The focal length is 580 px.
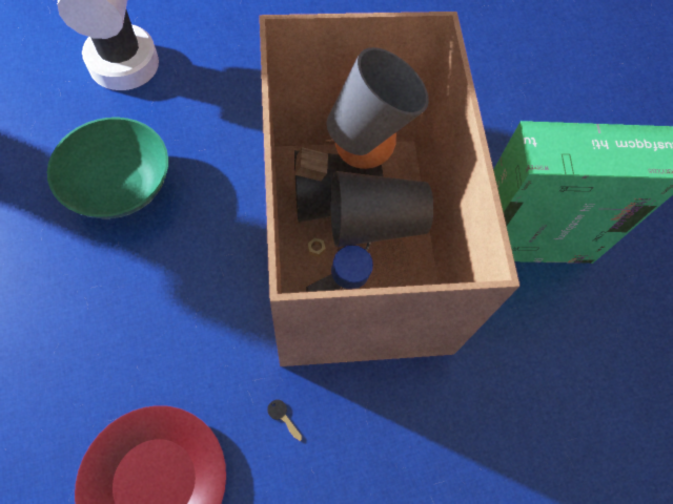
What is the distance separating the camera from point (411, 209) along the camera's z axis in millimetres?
587

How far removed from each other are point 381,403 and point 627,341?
0.304 meters

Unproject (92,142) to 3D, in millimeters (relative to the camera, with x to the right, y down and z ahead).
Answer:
(-308, -138, 725)

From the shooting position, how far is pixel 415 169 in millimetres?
762

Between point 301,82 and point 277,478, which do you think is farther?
point 301,82

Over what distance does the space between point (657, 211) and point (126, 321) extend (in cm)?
68.4

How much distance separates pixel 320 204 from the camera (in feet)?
2.172

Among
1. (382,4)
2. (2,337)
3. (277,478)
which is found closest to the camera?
(277,478)

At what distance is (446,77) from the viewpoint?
61.6cm

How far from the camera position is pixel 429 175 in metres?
0.710

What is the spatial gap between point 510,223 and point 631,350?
224mm

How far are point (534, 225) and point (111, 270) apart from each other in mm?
488

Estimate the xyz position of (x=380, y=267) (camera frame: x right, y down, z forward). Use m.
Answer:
(0.053, 0.018, 0.696)

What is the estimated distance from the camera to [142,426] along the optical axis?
602 mm

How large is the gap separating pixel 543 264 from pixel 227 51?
0.527 m

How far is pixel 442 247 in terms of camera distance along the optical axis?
26.35 inches

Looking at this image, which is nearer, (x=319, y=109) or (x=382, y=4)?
(x=319, y=109)

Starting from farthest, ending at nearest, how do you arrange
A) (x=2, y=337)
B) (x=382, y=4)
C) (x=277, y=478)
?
(x=382, y=4)
(x=2, y=337)
(x=277, y=478)

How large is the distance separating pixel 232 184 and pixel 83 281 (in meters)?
0.214

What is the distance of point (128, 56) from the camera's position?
2.515 feet

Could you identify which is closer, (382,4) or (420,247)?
(420,247)

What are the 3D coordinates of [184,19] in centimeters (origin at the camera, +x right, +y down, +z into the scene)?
(-22.5, -34.5, 85.2)

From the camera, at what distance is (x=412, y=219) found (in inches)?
23.25
